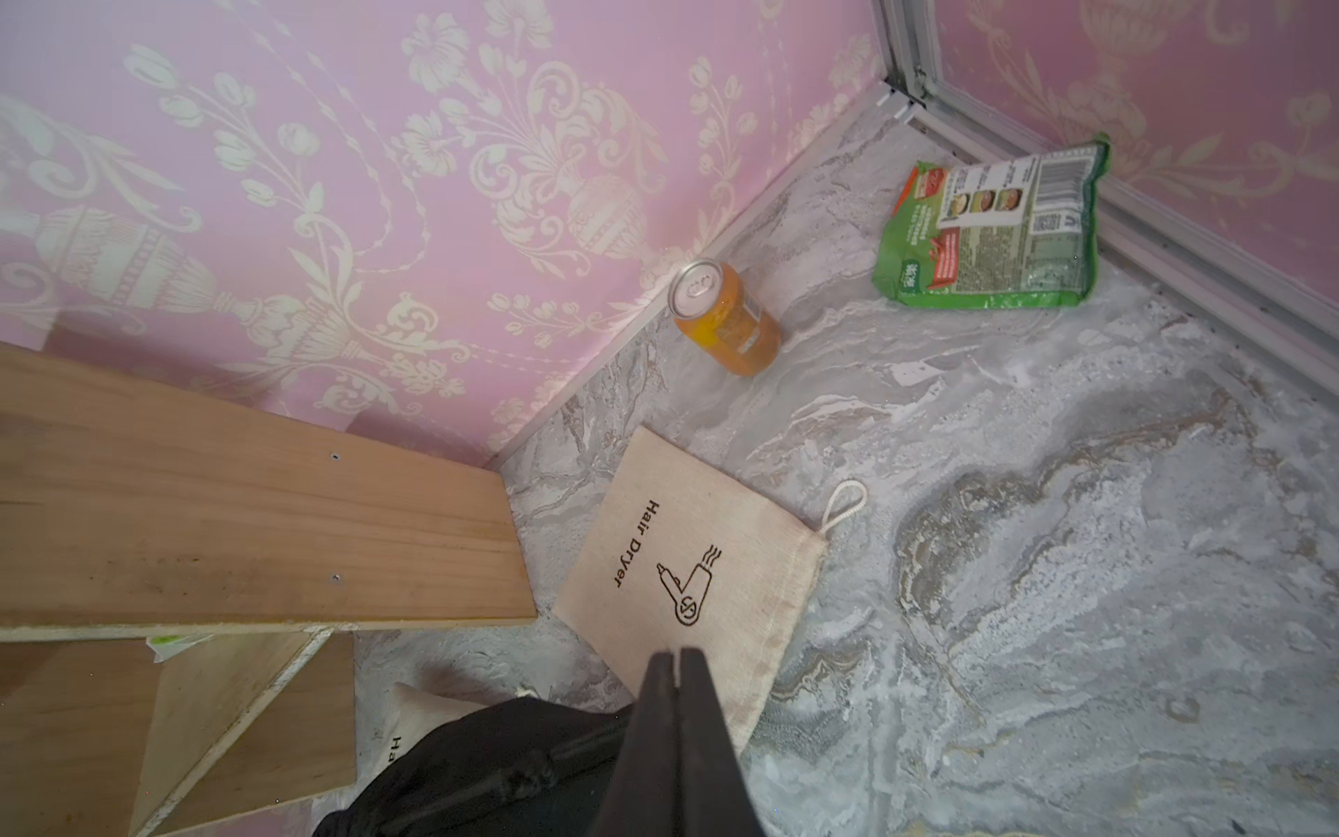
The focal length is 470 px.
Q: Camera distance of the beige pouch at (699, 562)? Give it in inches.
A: Around 17.3in.
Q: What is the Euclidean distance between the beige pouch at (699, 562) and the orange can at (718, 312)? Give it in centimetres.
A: Around 21.6cm.
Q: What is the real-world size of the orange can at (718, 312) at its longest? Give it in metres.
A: Around 0.116m.
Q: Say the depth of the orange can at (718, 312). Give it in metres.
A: Around 0.377m.
